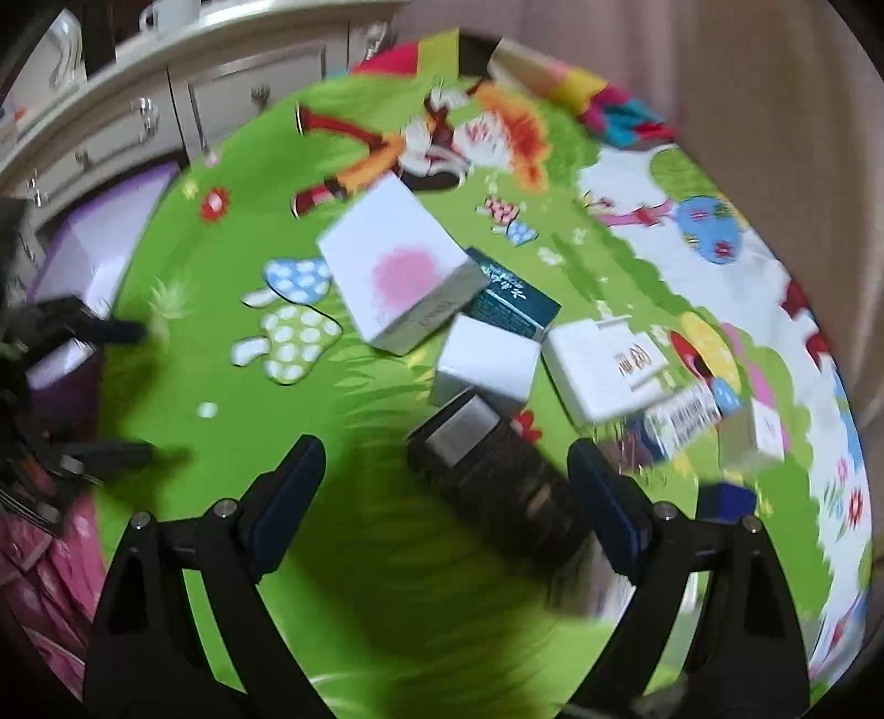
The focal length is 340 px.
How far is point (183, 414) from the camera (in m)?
0.152
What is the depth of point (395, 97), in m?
0.252
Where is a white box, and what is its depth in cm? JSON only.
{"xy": [400, 273], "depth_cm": 16.5}
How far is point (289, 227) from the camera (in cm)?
23.7
